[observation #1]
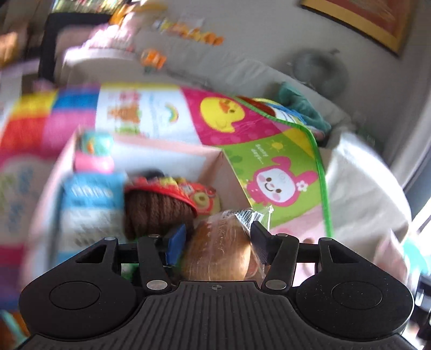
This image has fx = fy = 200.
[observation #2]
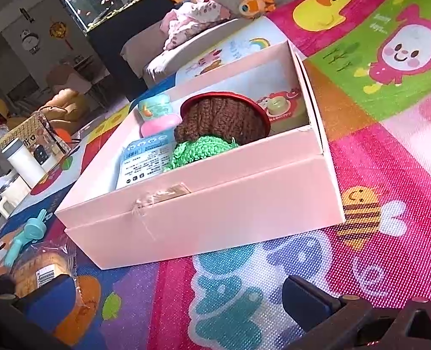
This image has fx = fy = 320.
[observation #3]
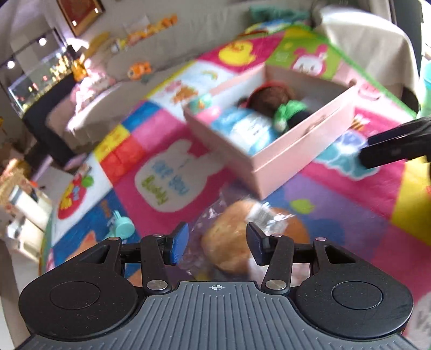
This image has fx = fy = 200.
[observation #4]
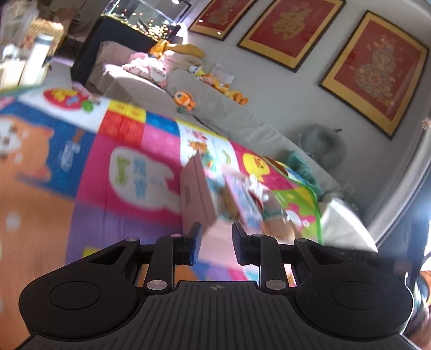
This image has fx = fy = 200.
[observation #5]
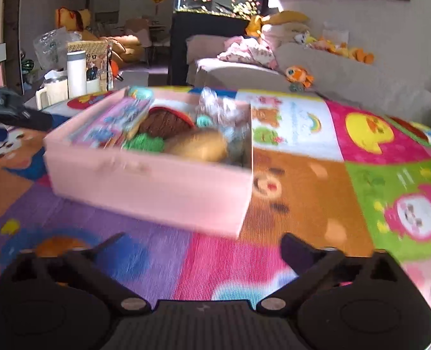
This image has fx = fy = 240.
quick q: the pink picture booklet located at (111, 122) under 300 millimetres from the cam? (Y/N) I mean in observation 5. Y.
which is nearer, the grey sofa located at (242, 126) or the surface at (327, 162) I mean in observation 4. The surface at (327, 162).
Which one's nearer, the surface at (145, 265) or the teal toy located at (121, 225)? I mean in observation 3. The surface at (145, 265).
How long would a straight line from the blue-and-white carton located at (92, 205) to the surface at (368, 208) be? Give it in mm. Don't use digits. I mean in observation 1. Four hundred thirty-nine millimetres.
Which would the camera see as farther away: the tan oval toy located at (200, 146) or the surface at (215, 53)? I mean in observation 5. The surface at (215, 53).
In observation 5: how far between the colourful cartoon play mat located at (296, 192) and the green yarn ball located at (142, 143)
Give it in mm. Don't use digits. One hundred eighty-five millimetres.
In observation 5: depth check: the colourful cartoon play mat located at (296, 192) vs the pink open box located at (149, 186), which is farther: The colourful cartoon play mat.
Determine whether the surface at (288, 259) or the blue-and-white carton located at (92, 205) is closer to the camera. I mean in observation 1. The surface at (288, 259).
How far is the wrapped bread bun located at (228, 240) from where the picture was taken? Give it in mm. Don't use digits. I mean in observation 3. One hundred seventy-three millimetres.
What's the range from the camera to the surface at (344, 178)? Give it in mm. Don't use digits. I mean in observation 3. Two hundred nine millimetres.
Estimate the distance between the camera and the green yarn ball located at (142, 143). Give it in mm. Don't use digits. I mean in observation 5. Two hundred seven millimetres.
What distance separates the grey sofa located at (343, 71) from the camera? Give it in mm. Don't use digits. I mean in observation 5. One thousand one hundred eight millimetres.
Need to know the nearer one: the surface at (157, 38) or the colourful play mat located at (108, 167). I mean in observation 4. The colourful play mat located at (108, 167).
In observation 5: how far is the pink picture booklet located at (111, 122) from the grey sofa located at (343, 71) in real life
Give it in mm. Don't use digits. One thousand three hundred thirty-three millimetres.
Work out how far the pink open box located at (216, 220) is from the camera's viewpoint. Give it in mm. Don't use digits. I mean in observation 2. One hundred ninety-two millimetres.
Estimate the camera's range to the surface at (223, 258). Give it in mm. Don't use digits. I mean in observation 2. Two hundred four millimetres.
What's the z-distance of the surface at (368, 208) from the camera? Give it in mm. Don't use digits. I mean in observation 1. Three hundred nine millimetres.
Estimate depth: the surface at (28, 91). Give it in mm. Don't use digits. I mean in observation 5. Two thousand two hundred nineteen millimetres.
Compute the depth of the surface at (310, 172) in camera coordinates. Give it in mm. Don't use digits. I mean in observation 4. One thousand three millimetres.
